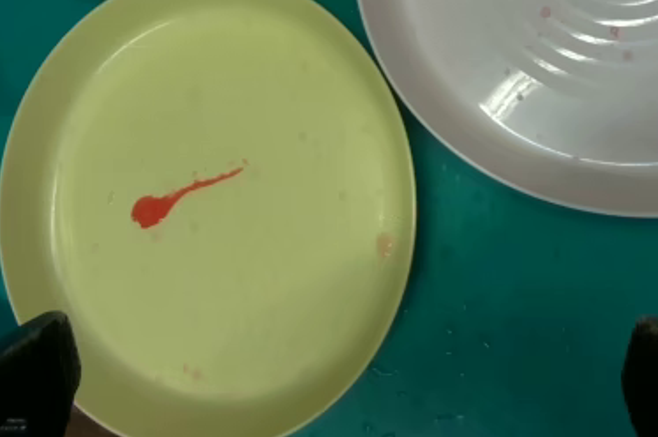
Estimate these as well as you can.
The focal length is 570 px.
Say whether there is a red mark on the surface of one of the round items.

Yes, there is.

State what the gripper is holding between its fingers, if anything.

Nothing.

Looking through the gripper camera, what's the vertical distance between the gripper's aim line and the white plate seen at (635, 14)?

up 29 mm

What's the approach distance from the fingertips to the yellow-green plate seen at (203, 201)?

approx. 133 mm

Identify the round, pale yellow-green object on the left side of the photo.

It is a plate.

What is the lateral distance, with direction, from the gripper tips to the yellow-green plate seen at (203, 201)?

left 61 mm

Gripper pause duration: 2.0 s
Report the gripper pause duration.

The gripper pause duration is 2.0 s.

Camera-to-white plate seen at (635, 14) range?

approx. 187 mm

